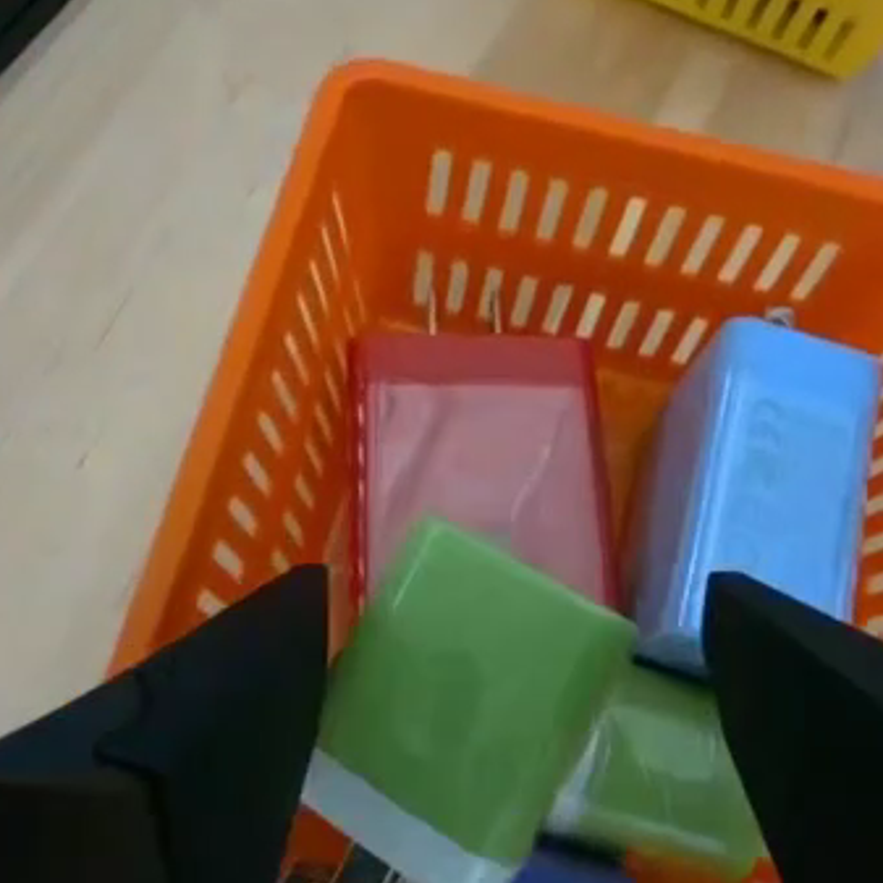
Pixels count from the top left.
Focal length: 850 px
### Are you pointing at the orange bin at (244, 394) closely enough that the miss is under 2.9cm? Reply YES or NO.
NO

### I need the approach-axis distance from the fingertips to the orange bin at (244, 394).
roughly 1.9cm

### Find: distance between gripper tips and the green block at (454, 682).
roughly 1.4cm

